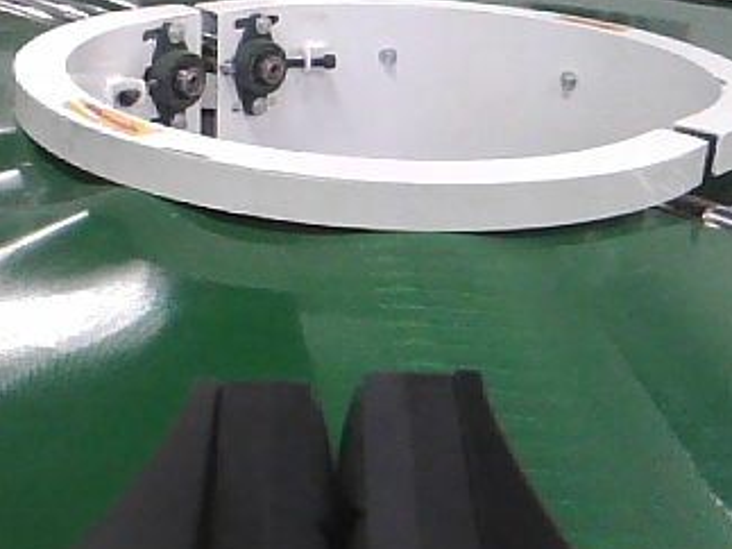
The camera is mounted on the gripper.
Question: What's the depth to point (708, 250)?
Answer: about 26.4in

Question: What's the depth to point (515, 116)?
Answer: about 45.3in

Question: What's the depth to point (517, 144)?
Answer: about 45.4in

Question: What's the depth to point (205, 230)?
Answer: about 25.1in

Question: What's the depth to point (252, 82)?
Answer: about 42.9in

